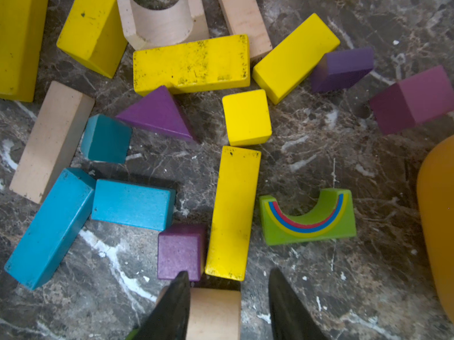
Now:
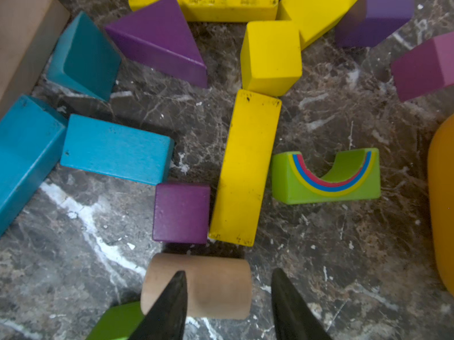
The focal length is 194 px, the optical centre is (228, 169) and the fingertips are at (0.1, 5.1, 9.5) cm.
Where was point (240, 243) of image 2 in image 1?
[232, 277]
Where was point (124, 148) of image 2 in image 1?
[135, 203]
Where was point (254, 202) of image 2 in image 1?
[242, 241]
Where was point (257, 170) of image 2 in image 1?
[243, 213]
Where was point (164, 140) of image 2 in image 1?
[165, 193]
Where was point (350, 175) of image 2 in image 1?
[325, 216]
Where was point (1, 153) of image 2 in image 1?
[52, 213]
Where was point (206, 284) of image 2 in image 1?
[202, 314]
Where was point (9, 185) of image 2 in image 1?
[58, 236]
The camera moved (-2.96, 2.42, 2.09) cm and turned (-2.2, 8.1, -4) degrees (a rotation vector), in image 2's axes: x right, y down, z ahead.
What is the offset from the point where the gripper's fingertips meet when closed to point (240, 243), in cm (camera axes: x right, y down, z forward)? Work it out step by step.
Match in image 1: (232, 277)
Lens distortion: small
Without the rotation = (232, 277) rotated by (2.2, -8.1, 4) degrees = (197, 267)
Parallax in x = 197 - 240 = -43 px
Pixels from centre = 197 - 228 = -31 px
Depth = (focal length * move right - pixels from centre * move ahead) / parallax = (194 * (-2.96) - (-31) * 2.09) / (-43) = (-574.24 - (-64.79)) / (-43) = -509.45 / (-43) = 11.8 cm
Right of the camera ≈ 0.8 cm
Down from the camera ≈ 4.2 cm
Offset = (right, down, depth) - fingertips = (0.8, 4.2, 11.8) - (0.1, 5.1, 9.5) = (0.7, -0.9, 2.3) cm
Would the fingertips close on that exact spot? no
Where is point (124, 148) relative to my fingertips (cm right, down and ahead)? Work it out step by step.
Match in image 1: (135, 203)
Lens distortion: small, but non-square pixels can throw off triangulation
Depth by eye ≈ 11.6 cm
Right of the camera = (x - centre x) * depth / focal length = (124 - 228) * 11.6 / 194 = -6.2 cm
Down from the camera = (y - centre y) * depth / focal length = (148 - 169) * 11.6 / 194 = -1.3 cm
Offset = (right, down, depth) - fingertips = (-6.2, -1.3, 11.6) - (0.1, 5.1, 9.5) = (-6.3, -6.4, 2.1) cm
Would the fingertips close on that exact spot? no
